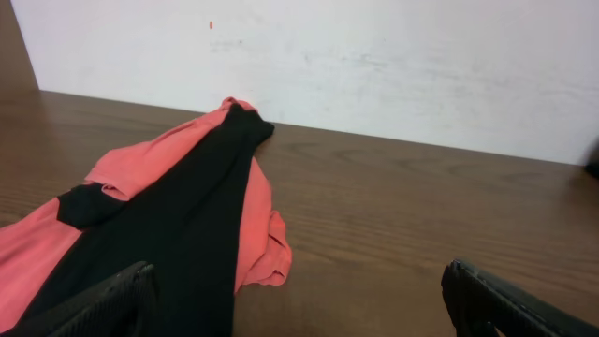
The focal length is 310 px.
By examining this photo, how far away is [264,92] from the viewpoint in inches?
23.22

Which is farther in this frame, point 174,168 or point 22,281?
point 174,168

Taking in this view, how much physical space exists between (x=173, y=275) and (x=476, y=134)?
61.2 centimetres

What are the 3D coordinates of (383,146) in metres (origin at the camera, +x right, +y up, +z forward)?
(0.158, 0.044, 0.589)

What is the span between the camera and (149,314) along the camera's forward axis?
3.60 inches

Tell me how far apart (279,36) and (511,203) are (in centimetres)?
47.3

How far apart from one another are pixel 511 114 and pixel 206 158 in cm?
58.1

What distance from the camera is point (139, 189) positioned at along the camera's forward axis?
329 mm

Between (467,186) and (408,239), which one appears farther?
(467,186)

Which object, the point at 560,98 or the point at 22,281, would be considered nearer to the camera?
the point at 22,281

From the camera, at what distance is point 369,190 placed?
45.3 centimetres

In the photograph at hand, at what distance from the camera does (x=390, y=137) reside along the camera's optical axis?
0.630m

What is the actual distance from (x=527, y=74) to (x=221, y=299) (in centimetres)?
63.4

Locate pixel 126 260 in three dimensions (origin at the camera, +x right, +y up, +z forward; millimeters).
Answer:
(-155, -81, 266)

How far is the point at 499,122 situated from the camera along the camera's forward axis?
1.982 feet

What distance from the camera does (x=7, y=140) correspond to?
17.01 inches

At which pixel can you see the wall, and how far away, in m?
(393, 56), 0.546 m

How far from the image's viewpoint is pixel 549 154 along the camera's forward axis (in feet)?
2.091
